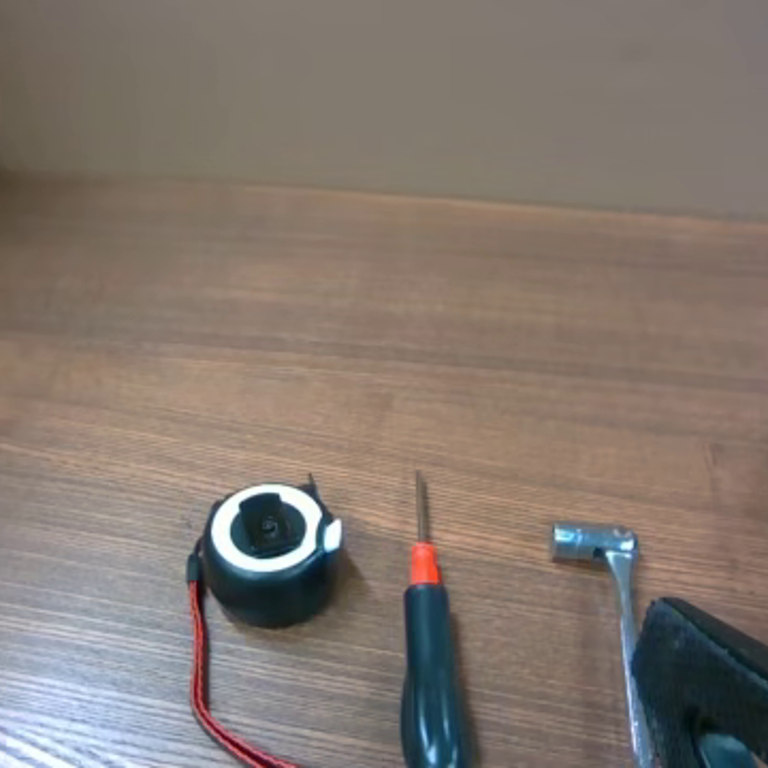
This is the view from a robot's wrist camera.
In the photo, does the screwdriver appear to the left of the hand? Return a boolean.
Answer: False
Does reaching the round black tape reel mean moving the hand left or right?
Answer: left
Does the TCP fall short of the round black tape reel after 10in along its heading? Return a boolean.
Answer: False
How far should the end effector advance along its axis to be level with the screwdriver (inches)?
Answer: 3.1
